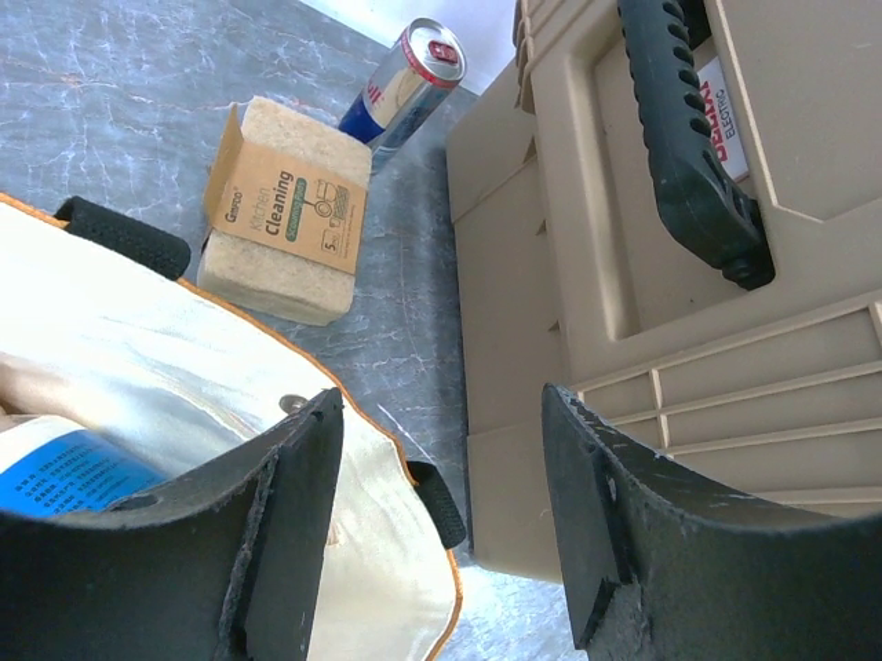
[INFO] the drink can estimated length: 107 millimetres
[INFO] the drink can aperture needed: 52 millimetres
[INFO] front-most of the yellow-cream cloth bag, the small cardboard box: the yellow-cream cloth bag
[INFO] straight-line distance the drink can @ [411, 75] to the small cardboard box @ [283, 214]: 135 millimetres
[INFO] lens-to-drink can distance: 382 millimetres
